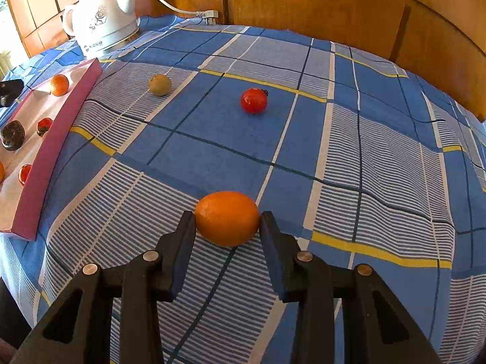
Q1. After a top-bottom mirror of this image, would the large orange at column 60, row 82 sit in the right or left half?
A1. Left.

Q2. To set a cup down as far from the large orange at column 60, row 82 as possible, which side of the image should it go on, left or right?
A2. Right.

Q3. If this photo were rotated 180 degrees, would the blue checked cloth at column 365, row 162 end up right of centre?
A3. No.

